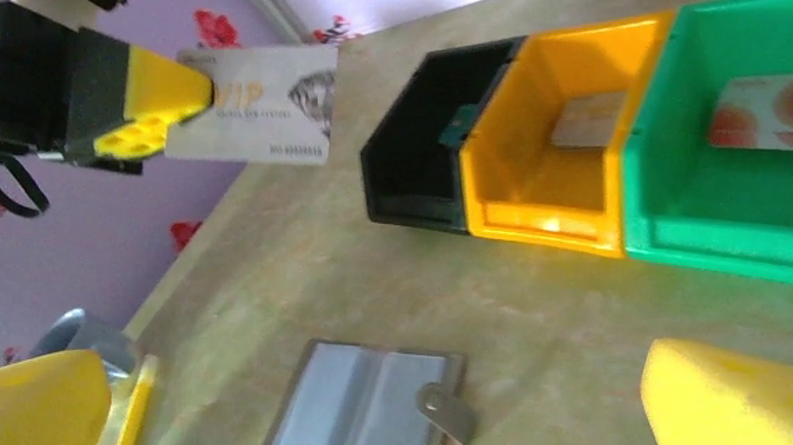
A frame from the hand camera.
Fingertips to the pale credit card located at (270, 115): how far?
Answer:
I estimate 170 millimetres.
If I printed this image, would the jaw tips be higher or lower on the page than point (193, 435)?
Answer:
In the image, the jaw tips appear higher than point (193, 435).
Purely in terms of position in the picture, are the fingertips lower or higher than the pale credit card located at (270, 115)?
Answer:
The fingertips are lower in the picture.
